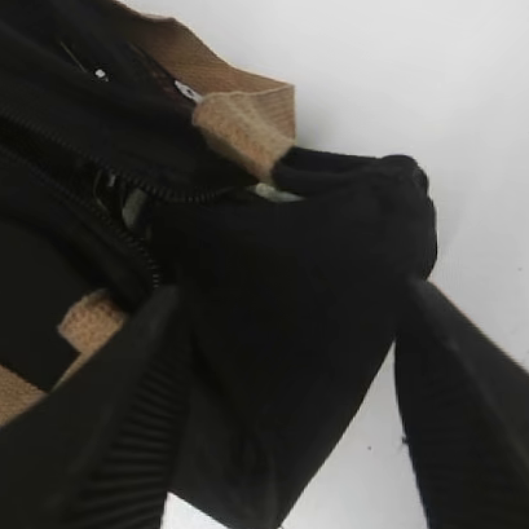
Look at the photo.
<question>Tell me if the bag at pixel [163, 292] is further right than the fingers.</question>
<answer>no</answer>
